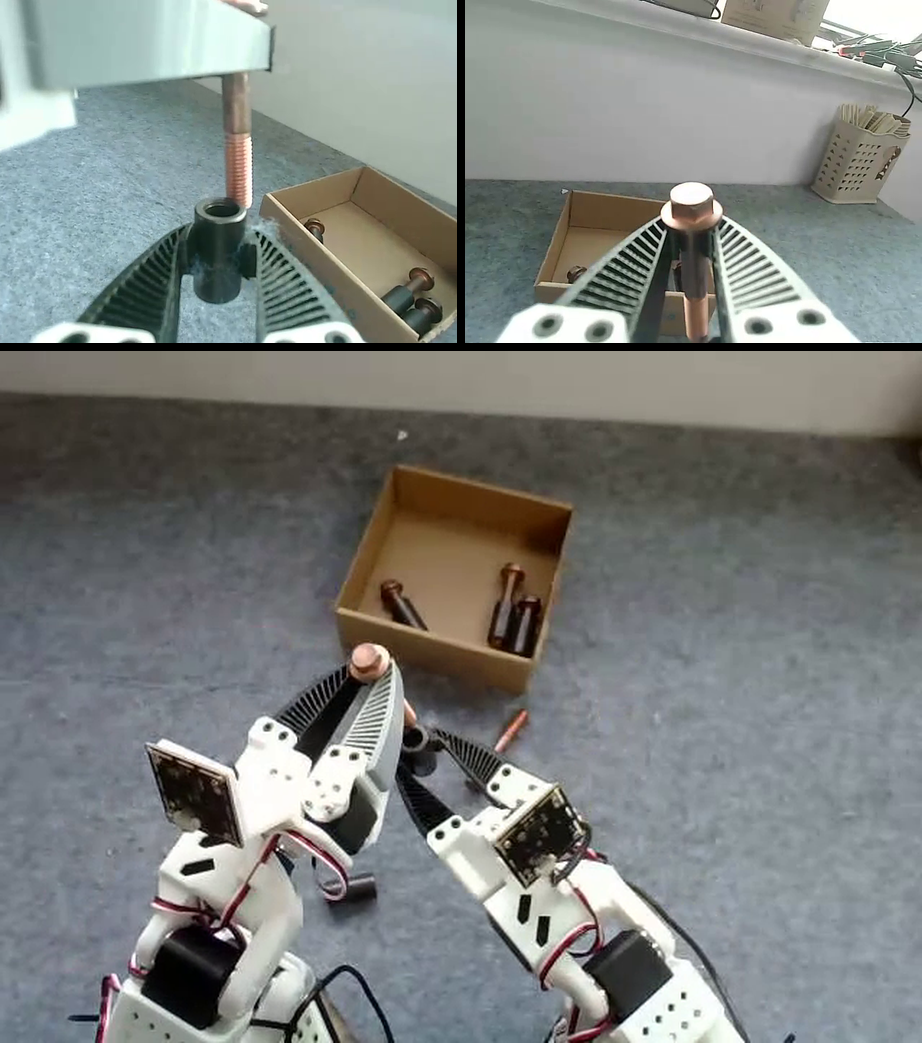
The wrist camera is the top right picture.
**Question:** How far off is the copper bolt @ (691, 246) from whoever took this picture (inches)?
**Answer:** 4.4 in.

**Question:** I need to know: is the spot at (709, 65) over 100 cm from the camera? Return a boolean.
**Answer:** False

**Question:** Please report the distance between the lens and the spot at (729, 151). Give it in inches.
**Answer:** 22.9 in.

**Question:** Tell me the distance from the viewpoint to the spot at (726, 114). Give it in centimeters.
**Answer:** 54.4 cm.

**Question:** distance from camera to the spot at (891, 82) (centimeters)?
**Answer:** 63.1 cm.

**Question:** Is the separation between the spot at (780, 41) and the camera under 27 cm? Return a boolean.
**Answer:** False

